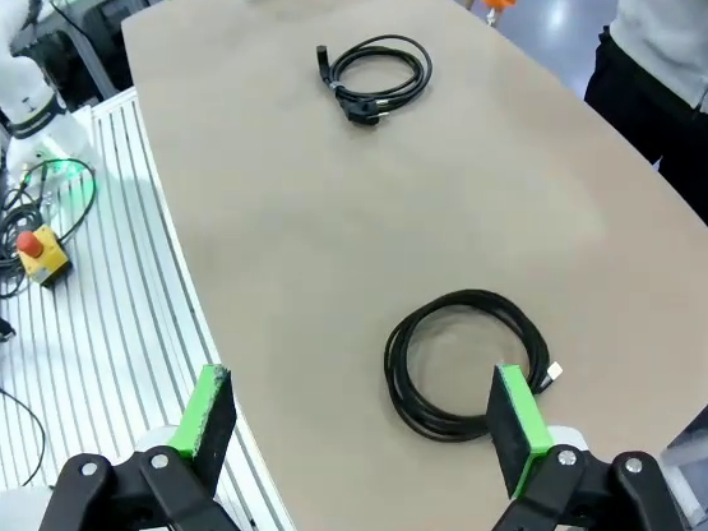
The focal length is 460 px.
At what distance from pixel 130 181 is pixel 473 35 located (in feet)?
2.23

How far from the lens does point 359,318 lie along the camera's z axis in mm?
467

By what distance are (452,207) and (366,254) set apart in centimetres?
11.7

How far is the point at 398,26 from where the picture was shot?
0.72 metres

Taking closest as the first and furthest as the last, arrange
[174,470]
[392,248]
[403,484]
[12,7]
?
1. [174,470]
2. [403,484]
3. [392,248]
4. [12,7]

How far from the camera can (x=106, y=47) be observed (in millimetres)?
2032

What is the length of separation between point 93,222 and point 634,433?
0.89 m

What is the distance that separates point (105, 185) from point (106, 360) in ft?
1.22

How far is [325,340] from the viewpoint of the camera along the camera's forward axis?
0.46 meters

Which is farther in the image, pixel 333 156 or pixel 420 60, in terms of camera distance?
pixel 420 60

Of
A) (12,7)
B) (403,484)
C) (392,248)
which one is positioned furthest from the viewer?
(12,7)

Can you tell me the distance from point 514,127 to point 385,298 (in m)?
0.31

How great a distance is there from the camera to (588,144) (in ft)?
1.83

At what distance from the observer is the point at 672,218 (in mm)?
489

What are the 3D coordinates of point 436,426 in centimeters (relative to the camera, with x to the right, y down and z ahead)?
(7.5, 14.5, 39.4)

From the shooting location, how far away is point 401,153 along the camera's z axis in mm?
573

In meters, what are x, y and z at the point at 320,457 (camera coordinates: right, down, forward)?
(-0.030, 0.177, 0.400)

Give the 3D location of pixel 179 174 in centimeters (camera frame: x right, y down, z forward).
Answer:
(-23.9, -12.5, 59.3)

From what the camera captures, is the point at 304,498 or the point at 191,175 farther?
the point at 191,175

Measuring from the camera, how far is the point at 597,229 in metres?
0.49

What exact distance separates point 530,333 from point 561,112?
13.83 inches

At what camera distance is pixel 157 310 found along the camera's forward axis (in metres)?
0.66

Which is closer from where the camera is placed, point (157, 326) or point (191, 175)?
point (191, 175)
